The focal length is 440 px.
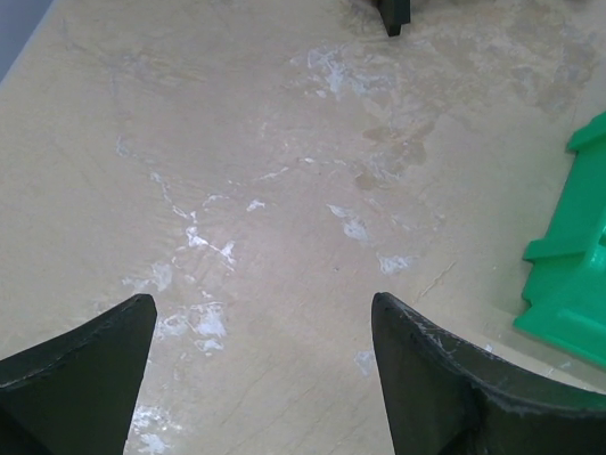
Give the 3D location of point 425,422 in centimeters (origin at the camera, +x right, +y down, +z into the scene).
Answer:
(2.6, 4.2, 9.5)

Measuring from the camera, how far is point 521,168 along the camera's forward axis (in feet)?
1.089

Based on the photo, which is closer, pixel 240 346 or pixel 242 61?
pixel 240 346

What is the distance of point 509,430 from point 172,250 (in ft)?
0.919

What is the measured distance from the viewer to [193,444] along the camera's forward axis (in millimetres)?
295

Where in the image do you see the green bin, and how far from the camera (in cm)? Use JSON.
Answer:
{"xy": [589, 282], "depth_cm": 24.8}

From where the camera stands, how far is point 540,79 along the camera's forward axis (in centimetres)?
34.3

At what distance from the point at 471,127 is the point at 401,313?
0.256m

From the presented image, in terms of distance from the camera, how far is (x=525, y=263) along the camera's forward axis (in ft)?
1.054

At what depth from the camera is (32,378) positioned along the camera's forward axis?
0.076 meters

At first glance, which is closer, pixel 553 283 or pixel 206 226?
pixel 553 283

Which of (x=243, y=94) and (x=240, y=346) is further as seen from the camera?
(x=243, y=94)

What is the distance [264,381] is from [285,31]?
260 millimetres

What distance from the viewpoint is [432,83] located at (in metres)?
0.339

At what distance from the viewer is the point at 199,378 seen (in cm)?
30.1

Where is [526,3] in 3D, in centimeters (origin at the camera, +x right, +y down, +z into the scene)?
(17.6, -17.5, 35.2)

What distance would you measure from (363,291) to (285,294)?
2.18 inches

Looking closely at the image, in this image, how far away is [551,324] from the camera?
0.275 metres
